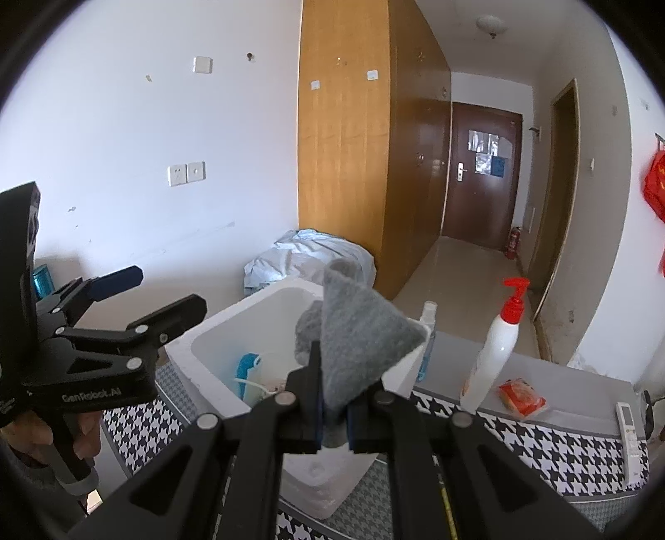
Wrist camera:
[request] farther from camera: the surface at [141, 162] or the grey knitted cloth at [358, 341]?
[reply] the surface at [141, 162]
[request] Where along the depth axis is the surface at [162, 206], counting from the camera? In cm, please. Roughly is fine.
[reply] ~85 cm
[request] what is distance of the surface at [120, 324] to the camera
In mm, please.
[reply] ~789 mm
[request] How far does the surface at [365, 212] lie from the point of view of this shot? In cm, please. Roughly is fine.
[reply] ~138 cm
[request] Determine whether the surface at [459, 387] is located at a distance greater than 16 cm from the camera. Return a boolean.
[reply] true
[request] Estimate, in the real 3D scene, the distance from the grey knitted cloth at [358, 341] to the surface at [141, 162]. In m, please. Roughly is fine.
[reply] ~1.08 m
